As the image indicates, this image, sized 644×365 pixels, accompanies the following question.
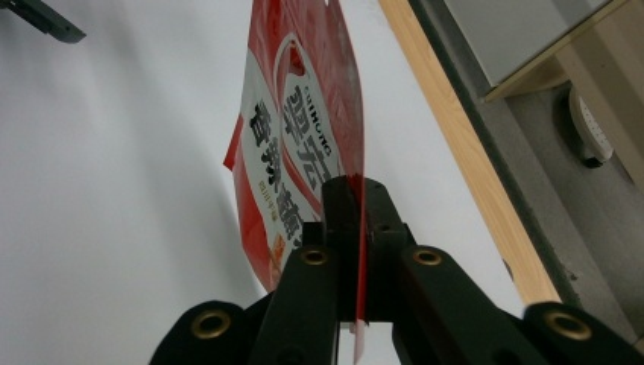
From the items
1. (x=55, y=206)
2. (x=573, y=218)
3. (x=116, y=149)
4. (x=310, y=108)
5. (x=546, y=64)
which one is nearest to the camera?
(x=310, y=108)

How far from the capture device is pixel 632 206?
1589 mm

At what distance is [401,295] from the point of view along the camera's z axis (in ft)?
0.233

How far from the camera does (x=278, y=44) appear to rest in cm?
13.6

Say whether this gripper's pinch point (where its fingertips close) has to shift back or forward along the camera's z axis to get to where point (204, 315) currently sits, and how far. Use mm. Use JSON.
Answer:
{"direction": "back", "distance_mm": 55}

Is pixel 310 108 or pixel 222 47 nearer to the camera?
pixel 310 108

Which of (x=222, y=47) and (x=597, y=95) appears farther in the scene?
(x=597, y=95)

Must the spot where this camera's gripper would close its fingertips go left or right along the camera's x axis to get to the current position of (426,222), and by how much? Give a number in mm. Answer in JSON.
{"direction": "right", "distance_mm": 115}

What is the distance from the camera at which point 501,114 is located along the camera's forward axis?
4.931 ft

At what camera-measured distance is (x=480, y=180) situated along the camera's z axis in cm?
47.2

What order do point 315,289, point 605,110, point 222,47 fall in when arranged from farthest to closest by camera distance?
1. point 605,110
2. point 222,47
3. point 315,289

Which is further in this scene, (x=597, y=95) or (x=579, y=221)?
(x=579, y=221)

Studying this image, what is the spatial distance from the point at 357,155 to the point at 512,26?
60.46 inches

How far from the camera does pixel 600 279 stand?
1343mm

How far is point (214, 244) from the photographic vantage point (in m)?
0.299

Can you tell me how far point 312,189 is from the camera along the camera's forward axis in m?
0.126

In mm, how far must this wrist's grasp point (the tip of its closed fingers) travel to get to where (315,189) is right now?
16

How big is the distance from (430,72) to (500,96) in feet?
3.909

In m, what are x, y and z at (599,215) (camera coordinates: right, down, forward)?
(1.257, 0.150, 1.481)

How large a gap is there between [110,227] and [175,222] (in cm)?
5.1

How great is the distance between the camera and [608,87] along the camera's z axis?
111.1 centimetres

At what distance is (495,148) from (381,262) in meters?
1.531

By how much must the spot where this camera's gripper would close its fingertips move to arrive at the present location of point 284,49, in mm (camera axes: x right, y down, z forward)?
(-23, -59, 17)

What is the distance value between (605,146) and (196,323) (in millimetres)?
1972

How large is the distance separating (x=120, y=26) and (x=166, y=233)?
0.228 meters

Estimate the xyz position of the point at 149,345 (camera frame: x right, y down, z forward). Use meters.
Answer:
(-0.134, 0.128, 0.255)

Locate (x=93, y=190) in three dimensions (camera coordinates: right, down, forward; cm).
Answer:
(-19.5, 0.8, 28.1)
